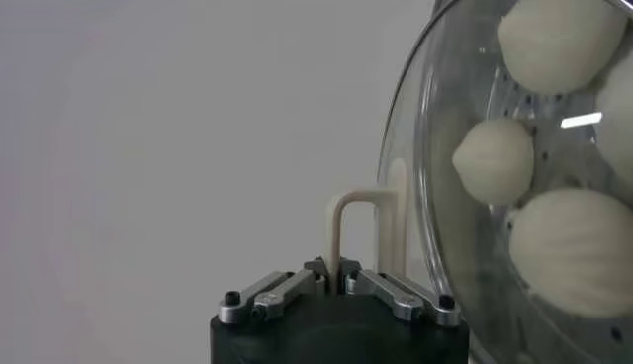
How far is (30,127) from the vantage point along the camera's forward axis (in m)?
0.525

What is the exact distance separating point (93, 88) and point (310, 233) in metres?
0.425

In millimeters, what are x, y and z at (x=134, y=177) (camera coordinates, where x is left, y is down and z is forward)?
(300, -16, 533)

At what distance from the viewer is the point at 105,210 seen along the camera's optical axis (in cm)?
53.5

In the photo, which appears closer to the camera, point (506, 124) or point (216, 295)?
point (506, 124)

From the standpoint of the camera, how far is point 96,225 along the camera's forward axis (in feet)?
1.759

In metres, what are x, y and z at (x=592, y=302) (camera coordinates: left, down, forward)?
(-0.148, 0.062, 0.174)

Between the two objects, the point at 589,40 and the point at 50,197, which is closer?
the point at 589,40

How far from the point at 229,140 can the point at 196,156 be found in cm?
6.0

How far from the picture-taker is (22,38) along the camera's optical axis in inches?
20.43

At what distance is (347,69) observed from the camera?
20.76 inches

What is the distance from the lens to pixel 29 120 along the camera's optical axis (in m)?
0.525

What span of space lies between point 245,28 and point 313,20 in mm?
109

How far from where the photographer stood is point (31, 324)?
0.540 metres

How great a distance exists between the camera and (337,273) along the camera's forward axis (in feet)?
0.737

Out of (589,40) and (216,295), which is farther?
(216,295)

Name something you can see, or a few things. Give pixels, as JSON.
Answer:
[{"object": "glass cover", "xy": [435, 199]}]

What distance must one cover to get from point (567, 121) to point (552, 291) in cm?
12.4
